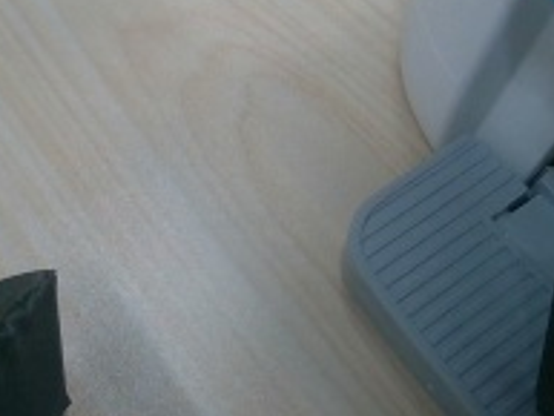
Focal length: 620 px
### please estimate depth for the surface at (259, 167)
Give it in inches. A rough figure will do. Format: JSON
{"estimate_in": 5}

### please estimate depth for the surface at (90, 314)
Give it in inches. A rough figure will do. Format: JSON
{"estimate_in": 4}

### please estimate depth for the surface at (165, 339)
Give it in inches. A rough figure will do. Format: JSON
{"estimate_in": 4}

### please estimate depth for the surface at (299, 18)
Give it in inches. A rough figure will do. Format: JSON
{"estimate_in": 6}

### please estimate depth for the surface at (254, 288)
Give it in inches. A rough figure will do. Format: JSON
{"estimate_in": 5}

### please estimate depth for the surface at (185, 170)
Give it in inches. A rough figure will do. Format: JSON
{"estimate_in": 5}

